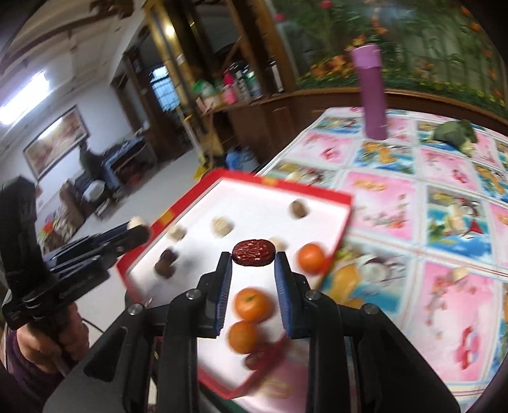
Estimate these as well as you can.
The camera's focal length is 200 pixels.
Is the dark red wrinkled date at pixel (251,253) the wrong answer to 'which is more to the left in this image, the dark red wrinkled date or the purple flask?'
no

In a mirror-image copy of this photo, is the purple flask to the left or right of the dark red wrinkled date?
left

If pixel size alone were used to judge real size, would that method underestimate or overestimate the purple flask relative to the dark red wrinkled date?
underestimate

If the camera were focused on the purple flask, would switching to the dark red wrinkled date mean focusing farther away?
no

